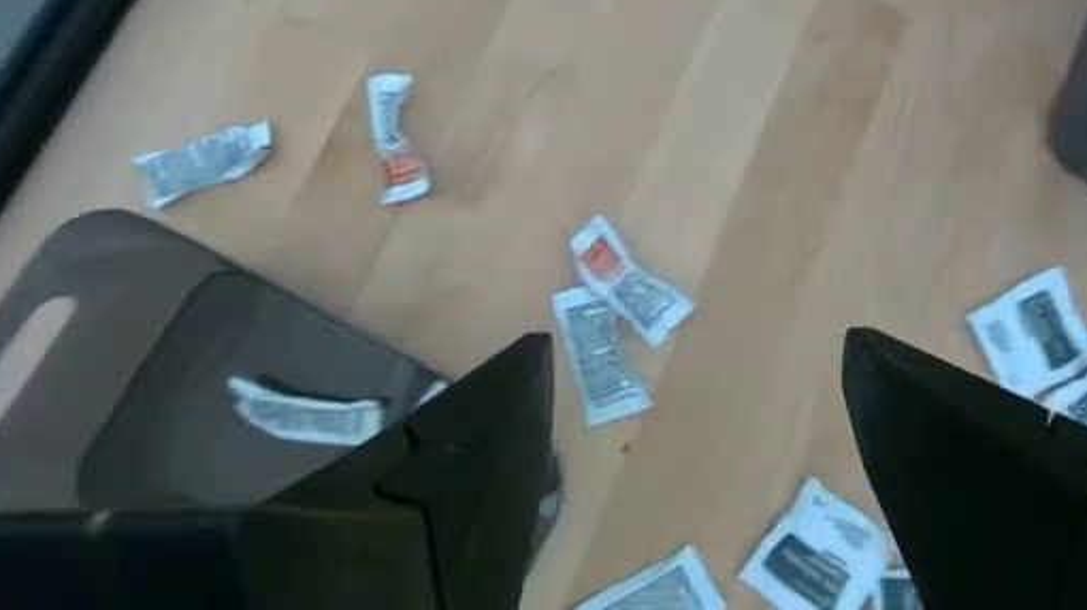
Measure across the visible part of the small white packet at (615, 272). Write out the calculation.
Real size ~ 6.1 cm
Endpoints: (577, 235), (672, 327)
Size in the image = sqrt((672 - 577)**2 + (327 - 235)**2) = 132 px
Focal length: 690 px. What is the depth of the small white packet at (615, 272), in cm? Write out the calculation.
Distance from the camera = focal length * real size / size in the image = 690 * 6.1 / 132 = 31.9 cm
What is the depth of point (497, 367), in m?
0.09
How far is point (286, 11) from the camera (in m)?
0.33
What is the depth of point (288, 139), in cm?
31.9
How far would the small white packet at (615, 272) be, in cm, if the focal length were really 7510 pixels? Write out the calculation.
Distance from the camera = focal length * real size / size in the image = 7510 * 6.1 / 132 = 347.1 cm
